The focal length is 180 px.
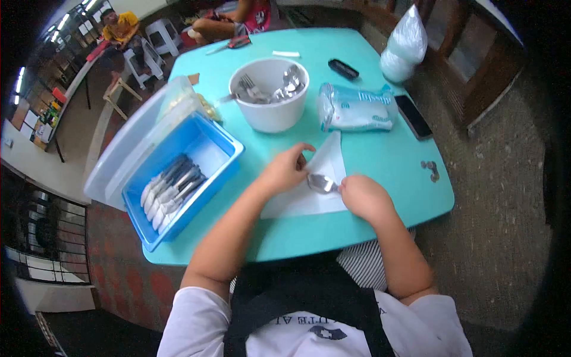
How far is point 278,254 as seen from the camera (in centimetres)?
35.0

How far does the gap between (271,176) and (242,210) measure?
7.8 cm

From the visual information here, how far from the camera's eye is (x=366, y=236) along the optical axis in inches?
13.99

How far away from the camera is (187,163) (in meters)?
0.430

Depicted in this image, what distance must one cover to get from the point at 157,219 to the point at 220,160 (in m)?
0.214

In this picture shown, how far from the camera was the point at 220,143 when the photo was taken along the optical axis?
44.2cm

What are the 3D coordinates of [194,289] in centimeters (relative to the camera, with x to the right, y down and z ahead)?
(-13.7, 17.0, 23.6)

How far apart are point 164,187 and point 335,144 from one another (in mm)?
440

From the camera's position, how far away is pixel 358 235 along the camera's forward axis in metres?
0.356

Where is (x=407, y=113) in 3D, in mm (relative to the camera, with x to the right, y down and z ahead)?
(392, -217, 429)

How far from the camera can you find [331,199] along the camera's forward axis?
0.373 meters

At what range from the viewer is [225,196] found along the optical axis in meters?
0.432

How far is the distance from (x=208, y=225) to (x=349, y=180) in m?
0.336

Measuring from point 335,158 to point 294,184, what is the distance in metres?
0.143

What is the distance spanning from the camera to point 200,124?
16.84 inches

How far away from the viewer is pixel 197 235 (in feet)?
1.319

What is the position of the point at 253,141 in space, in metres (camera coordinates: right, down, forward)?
(-0.067, -0.107, 0.457)

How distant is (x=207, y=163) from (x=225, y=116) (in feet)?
0.496
